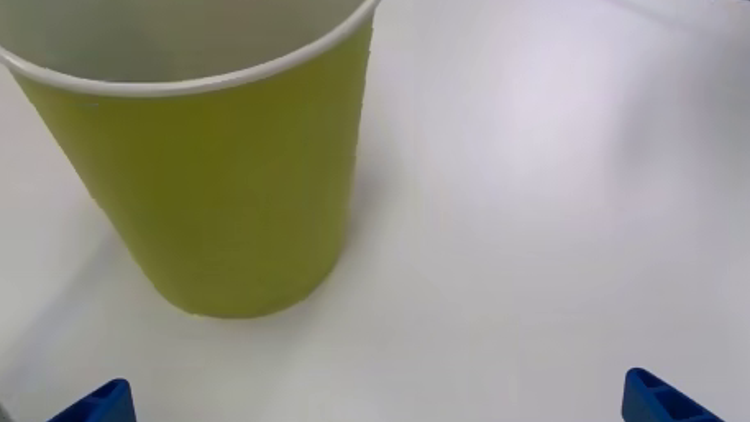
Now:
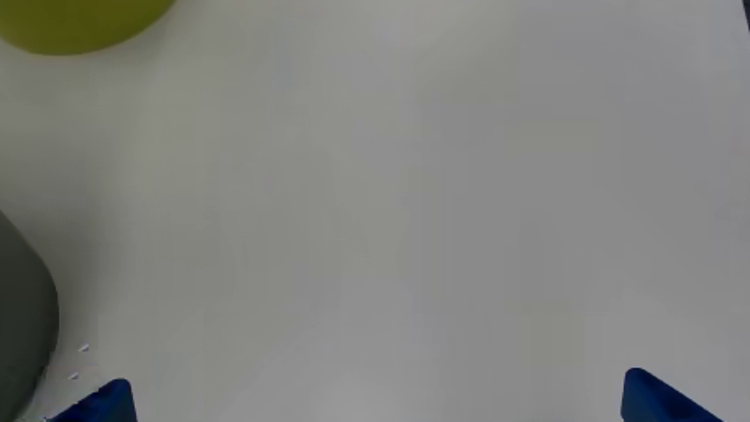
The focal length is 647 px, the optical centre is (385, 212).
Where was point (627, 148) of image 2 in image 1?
out of view
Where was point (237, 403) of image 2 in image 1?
out of view
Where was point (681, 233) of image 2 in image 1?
out of view
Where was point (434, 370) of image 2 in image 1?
out of view
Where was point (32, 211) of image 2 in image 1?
out of view
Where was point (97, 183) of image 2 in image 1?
out of view
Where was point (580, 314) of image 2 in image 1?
out of view
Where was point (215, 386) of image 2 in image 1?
out of view
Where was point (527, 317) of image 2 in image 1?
out of view
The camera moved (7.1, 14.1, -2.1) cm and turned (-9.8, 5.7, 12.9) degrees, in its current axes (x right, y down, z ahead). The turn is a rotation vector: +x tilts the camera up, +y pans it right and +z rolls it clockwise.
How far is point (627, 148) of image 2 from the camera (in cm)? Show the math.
Match in image 1: out of view, so can't triangulate
Estimated depth ≈ 41.9 cm
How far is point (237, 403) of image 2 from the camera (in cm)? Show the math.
Match in image 1: out of view, so can't triangulate
Estimated depth ≈ 34.2 cm
